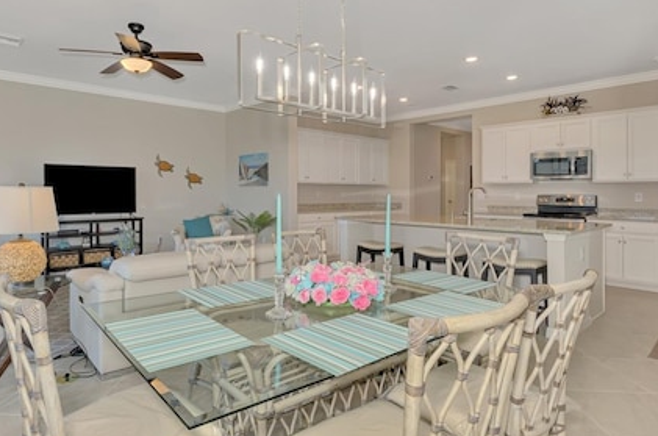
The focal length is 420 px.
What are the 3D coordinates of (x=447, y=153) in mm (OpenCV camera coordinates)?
(2478, -1409, 9178)

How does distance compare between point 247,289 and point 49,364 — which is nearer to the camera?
point 49,364

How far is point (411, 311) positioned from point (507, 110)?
547cm

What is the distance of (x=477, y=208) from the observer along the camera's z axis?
278 inches

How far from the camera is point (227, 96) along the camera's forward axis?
6202 millimetres

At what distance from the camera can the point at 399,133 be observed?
7.91 m

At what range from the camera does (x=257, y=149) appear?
653 centimetres

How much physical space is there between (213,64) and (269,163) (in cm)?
208

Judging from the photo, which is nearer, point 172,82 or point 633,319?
point 633,319

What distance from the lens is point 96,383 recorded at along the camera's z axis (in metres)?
2.54

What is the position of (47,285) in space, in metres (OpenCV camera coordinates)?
(-1.93, 0.46, 2.69)

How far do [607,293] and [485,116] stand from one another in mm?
2926

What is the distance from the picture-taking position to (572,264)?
3595 mm

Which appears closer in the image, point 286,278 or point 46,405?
point 46,405

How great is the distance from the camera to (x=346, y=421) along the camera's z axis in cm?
143

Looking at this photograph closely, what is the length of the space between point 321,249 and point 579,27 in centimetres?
304

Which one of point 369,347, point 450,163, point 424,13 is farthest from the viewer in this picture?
point 450,163

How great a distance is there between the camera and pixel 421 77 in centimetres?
526

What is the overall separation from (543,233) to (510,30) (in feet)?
6.02

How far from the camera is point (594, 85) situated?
5642 millimetres

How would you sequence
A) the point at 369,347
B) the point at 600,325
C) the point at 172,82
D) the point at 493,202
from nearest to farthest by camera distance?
1. the point at 369,347
2. the point at 600,325
3. the point at 172,82
4. the point at 493,202

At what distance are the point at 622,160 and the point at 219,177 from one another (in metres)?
5.70

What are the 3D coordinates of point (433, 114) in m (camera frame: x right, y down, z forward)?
(1.74, -1.79, 7.25)
